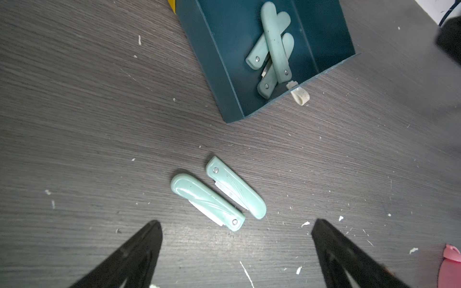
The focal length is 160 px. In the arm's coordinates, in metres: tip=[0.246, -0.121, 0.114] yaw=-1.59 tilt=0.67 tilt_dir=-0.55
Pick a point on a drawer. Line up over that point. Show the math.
Drawer: at (206, 62)
Where the gripper would land: (203, 195)
Gap right in the picture ≈ -0.005 m
Gap up in the picture ≈ 0.133 m
Picture right, in the arm's axes = (cos(yaw), sin(yaw)) = (cos(-1.59), sin(-1.59)) = (-0.019, -1.000)
Picture up, in the arm's axes = (-sin(yaw), cos(yaw)) = (1.000, -0.019)
Move = gap right * picture right + gap up * picture up = -0.005 * (-0.019, -1.000) + 0.133 * (1.000, -0.019) = (0.133, 0.002) m
Goal = tip + move = (0.246, -0.121) + (0.133, 0.002) = (0.379, -0.119) m
Length of the move = sqrt(0.133^2 + 0.002^2) = 0.133 m
Lined up already (within 0.02 m)? 0.133 >= 0.02, so no
